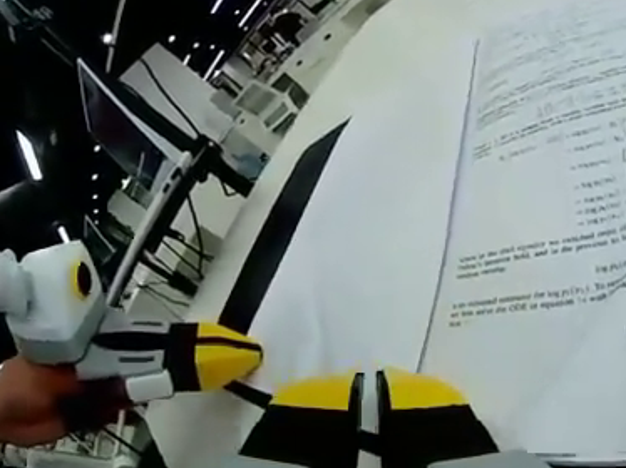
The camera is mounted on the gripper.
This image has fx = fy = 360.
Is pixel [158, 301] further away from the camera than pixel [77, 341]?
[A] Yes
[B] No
A
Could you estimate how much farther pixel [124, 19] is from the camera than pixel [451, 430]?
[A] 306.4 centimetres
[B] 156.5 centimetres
A
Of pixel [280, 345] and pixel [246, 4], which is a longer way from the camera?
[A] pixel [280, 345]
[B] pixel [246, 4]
B
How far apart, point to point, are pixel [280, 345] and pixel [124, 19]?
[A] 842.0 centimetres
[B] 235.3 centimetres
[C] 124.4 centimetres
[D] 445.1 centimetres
D
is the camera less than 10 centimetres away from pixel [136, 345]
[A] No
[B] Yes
A
